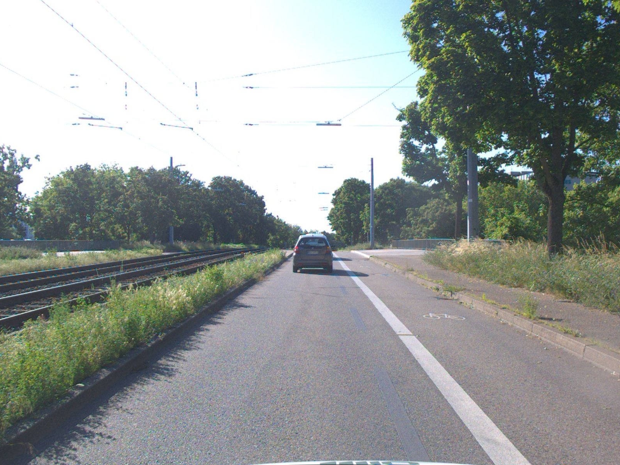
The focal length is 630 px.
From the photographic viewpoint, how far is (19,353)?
6.14 m

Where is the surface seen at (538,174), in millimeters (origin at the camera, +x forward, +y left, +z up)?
(17162, -6375, 1523)

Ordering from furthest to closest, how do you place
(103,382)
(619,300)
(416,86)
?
(416,86), (619,300), (103,382)

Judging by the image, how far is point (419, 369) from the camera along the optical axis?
7175 millimetres

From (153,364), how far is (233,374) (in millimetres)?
1144

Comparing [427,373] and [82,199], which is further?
[82,199]

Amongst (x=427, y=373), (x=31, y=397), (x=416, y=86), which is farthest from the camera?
(x=416, y=86)

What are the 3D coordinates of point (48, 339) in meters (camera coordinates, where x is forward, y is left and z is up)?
(6.76, 2.77, -1.08)

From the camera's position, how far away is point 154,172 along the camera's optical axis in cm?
7071

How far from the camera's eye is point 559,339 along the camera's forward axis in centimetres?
898

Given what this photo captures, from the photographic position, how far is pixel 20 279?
1915 cm

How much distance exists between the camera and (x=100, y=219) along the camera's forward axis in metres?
77.5

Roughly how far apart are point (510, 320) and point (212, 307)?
5.59m

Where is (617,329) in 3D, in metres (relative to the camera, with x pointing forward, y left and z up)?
(8.98, -4.51, -1.36)

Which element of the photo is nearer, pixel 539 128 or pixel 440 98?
pixel 539 128

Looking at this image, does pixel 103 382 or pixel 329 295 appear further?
pixel 329 295

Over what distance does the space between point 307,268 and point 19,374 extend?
2063cm

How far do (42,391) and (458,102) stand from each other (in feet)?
42.4

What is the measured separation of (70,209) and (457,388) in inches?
2863

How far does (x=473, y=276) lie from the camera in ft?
68.6

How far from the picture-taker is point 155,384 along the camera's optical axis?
256 inches

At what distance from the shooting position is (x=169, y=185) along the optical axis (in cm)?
7283

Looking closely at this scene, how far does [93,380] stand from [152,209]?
208ft
